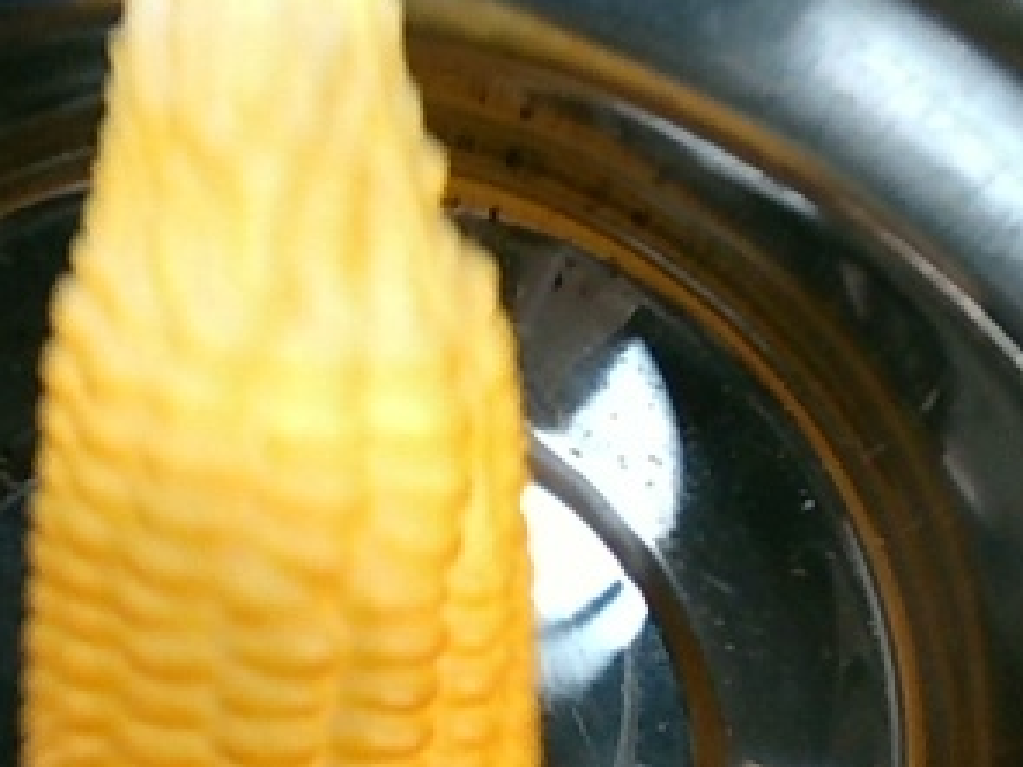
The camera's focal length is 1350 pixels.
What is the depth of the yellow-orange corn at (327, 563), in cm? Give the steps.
True size ≈ 4.4 cm
Edge pixels: (29, 569), (528, 559)
Size in the image = √((528 - 29)² + (569 - 559)²) = 499 px
Distance = focal length × true size / size in the image = 1350 × 4.4 / 499 = 11.9 cm
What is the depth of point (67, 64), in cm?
12.8
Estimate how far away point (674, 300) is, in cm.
16.9
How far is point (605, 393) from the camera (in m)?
0.188
